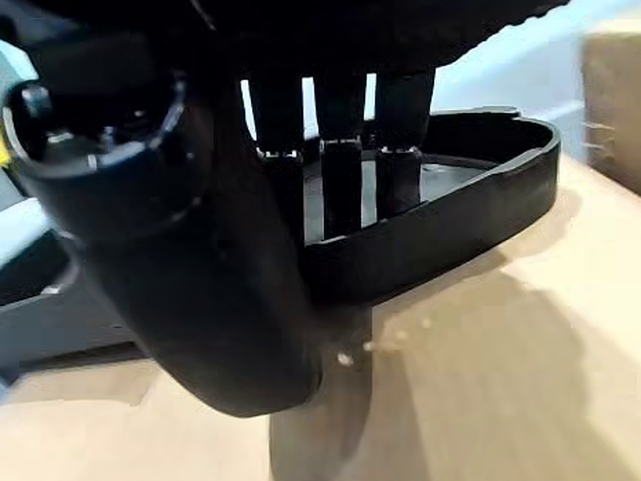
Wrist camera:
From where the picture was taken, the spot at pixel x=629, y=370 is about 3.7 inches away.
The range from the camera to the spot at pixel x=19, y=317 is 6.2 inches.
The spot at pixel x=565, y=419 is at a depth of 3.6 inches.
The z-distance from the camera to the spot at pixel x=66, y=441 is 5.5 inches.
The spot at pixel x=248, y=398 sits 3.0 inches from the camera.
